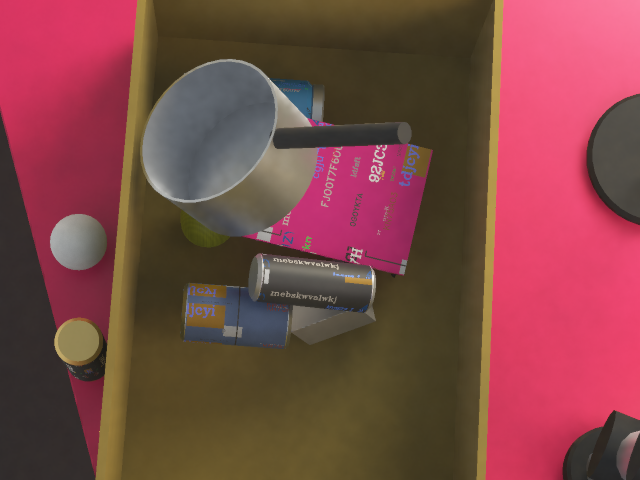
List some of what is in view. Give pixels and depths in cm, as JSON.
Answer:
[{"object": "can", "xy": [82, 348], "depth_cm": 188.5}]

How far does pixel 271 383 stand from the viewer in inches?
79.43

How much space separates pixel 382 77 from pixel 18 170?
45.2cm

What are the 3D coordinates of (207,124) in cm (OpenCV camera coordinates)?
(-12.7, -13.0, 195.0)

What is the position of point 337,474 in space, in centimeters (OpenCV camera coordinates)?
(2.0, 27.1, 199.8)

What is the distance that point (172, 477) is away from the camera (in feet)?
6.525

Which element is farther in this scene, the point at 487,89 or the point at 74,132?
the point at 74,132

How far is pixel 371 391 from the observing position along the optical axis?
79.54 inches

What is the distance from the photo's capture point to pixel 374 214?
6.447 feet

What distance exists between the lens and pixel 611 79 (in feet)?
6.956

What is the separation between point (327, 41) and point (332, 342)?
1.194 ft

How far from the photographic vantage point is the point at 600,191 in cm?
207.3

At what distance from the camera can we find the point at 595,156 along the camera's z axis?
2079 millimetres

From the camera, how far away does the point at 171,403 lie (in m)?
2.008

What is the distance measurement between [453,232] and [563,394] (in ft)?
0.758

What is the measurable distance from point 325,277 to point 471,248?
18.6cm

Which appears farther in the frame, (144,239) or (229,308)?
(144,239)

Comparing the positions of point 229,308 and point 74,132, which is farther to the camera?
point 74,132
